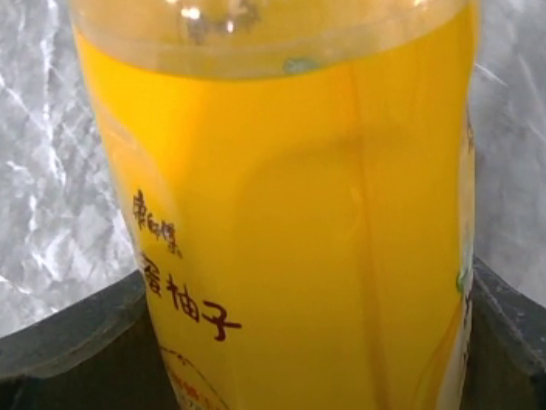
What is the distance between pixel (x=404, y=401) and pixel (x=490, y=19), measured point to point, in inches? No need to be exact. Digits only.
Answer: 9
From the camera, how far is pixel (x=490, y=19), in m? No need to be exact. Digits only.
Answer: 0.27
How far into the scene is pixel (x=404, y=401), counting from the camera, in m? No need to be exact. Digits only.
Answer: 0.09
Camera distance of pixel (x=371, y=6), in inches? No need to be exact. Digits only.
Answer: 2
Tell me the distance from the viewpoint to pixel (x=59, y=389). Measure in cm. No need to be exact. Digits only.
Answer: 7
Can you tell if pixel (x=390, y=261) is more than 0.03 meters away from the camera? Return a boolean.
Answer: True
